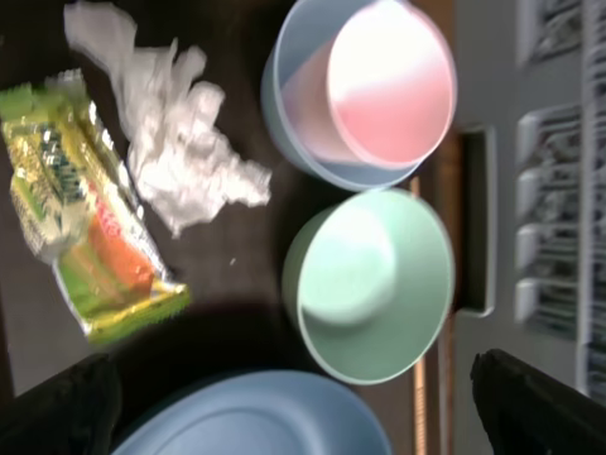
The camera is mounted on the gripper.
In image coordinates, must the white tissue move up or down to reach the small light-blue bowl located at (317, 18)?
Answer: up
right or left: where does the snack wrapper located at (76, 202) have to go to get to the white tissue?
Answer: right
Check this for me: is the snack wrapper narrower than 12 cm?
Answer: Yes.
is the small light-blue bowl located at (317, 18) down or up from the snack wrapper in the frame
Answer: up
The small light-blue bowl located at (317, 18) stays put; if you carried the white tissue there, would you move it right or left across the image?
Answer: right
